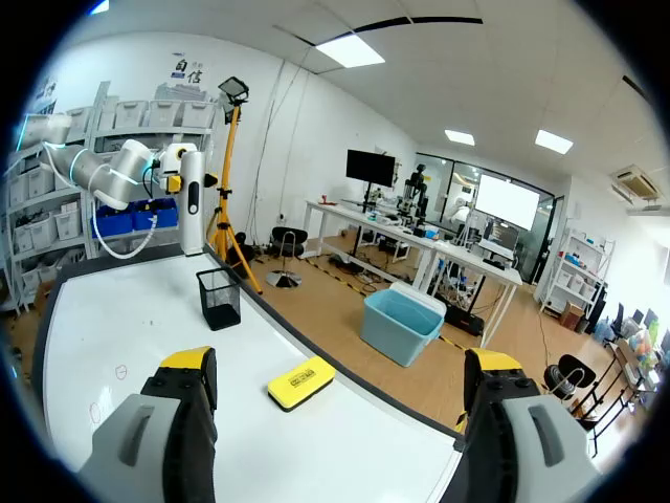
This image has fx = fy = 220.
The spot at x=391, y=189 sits 500.9 cm from the camera.
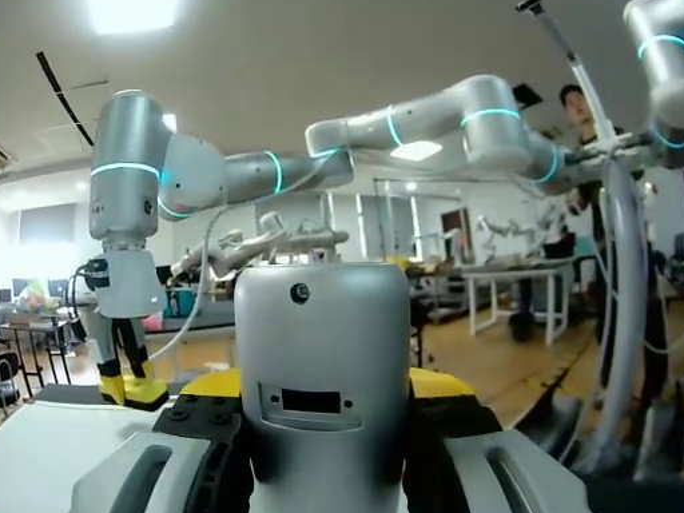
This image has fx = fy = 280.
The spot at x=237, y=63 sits 178.4 cm from the camera.
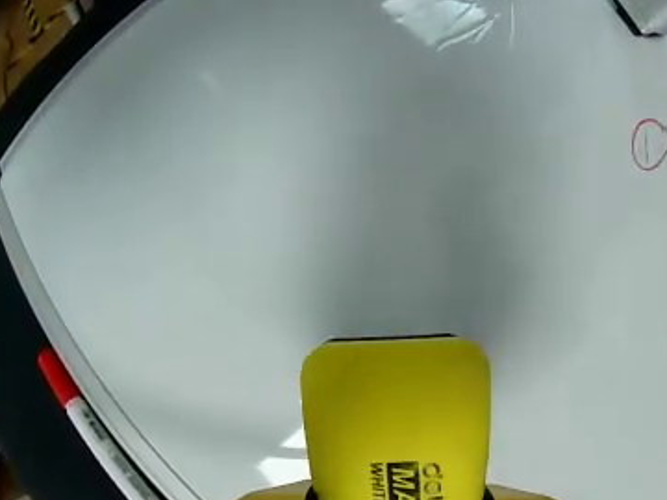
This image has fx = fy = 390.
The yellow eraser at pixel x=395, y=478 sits 8.0 cm from the camera.
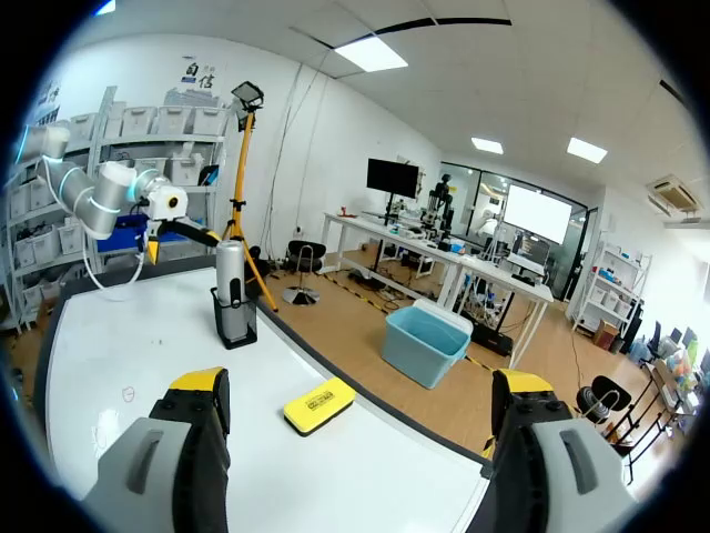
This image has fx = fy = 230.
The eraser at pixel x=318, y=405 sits 28.6 cm from the camera.
